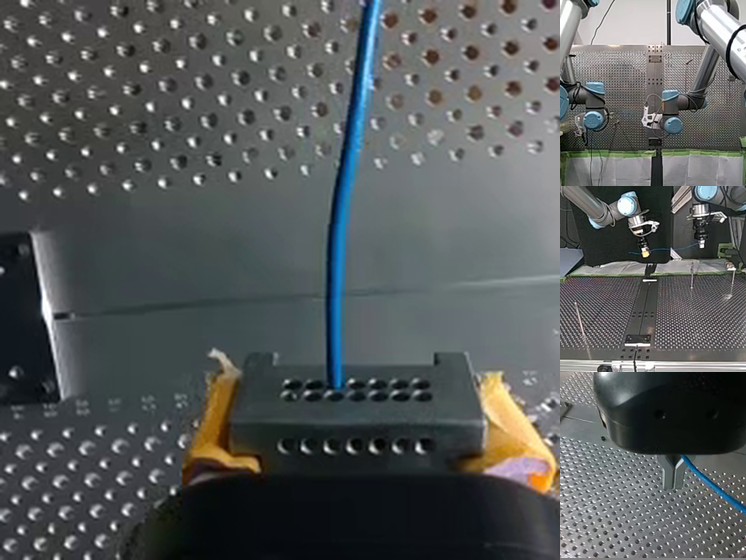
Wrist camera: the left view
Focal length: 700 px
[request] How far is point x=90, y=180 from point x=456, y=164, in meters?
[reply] ~0.20 meters
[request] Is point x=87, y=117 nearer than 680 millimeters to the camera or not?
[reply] yes
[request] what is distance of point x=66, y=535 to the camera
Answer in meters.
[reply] ~0.44 meters
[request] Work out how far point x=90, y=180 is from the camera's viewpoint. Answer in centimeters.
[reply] ~40 centimeters
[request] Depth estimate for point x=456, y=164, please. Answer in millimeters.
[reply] ~366 millimeters
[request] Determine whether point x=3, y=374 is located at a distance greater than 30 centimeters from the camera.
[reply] yes
